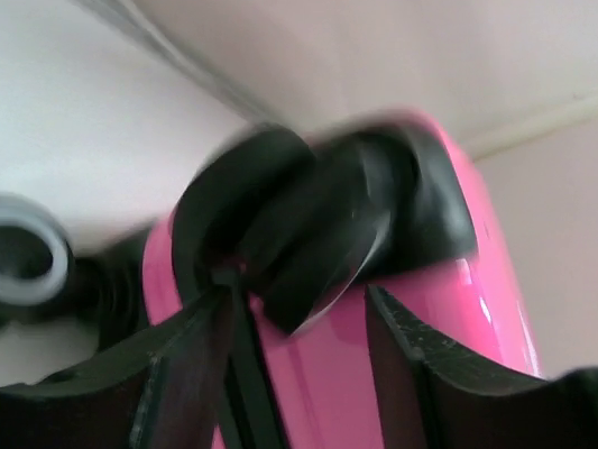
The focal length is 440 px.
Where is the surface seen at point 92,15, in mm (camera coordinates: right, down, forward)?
(-164, -166, 360)

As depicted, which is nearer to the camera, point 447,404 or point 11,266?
point 447,404

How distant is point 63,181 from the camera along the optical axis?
0.289 m

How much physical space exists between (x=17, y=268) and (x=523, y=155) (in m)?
0.800

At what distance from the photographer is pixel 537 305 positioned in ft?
2.405

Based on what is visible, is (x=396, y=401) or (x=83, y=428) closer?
(x=83, y=428)

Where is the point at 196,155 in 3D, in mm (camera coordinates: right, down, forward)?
(-97, -66, 427)

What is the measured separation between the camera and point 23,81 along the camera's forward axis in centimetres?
28.6

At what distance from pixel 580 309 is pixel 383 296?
2.408 feet

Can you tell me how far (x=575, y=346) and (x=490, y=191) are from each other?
302 mm

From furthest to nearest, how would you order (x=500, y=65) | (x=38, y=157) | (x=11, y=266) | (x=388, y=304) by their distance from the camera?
(x=500, y=65) > (x=38, y=157) > (x=11, y=266) > (x=388, y=304)

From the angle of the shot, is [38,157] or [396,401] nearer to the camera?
[396,401]

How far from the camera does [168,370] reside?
0.267 feet

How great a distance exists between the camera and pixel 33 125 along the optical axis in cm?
28.3

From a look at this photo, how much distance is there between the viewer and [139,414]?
0.223ft

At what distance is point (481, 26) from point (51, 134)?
1.529 feet

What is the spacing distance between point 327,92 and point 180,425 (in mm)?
560

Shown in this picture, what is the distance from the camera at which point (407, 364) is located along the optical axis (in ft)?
0.259

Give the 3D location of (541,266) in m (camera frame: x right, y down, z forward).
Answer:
(0.421, 0.073, 0.740)

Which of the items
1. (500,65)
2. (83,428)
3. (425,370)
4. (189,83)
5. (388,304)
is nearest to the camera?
(83,428)

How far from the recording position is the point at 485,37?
20.91 inches

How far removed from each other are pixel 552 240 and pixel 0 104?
780 millimetres

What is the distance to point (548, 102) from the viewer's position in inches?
27.58
